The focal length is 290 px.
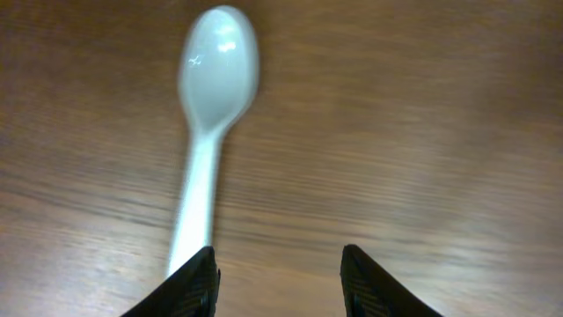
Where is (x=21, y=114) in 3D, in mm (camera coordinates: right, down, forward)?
(-143, -25, 155)

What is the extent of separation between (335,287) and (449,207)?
0.255 feet

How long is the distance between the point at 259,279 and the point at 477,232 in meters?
0.124

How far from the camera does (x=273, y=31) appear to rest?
0.449 ft

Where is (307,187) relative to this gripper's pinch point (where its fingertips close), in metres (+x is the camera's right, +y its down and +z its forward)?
(0.014, -0.019, 0.059)

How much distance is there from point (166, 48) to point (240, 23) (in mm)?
39

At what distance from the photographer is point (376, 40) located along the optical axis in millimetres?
135

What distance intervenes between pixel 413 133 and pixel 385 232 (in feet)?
0.184

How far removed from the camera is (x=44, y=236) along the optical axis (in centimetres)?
17.2

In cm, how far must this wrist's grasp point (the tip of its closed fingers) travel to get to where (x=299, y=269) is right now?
7.8

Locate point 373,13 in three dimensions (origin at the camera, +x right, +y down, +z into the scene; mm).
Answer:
(42, -68, 132)

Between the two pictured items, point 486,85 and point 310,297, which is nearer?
point 486,85

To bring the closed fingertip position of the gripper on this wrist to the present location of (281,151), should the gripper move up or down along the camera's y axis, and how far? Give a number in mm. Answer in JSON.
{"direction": "up", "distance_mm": 38}

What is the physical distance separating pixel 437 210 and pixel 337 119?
0.073 metres

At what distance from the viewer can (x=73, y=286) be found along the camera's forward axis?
0.588 feet

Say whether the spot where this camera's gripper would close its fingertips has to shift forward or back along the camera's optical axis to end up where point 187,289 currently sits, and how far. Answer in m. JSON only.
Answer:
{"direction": "back", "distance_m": 0.029}

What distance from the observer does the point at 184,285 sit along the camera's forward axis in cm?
6.7

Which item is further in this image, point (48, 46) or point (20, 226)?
point (20, 226)

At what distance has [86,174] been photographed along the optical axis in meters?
0.161

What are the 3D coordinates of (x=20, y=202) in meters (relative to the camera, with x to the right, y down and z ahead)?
(-0.156, 0.026, 0.168)

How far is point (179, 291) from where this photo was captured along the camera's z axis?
0.064 metres

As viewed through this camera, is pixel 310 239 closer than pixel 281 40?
No

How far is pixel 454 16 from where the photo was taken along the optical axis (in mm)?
130

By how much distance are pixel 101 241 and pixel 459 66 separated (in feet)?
0.714

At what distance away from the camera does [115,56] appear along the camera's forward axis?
144 millimetres
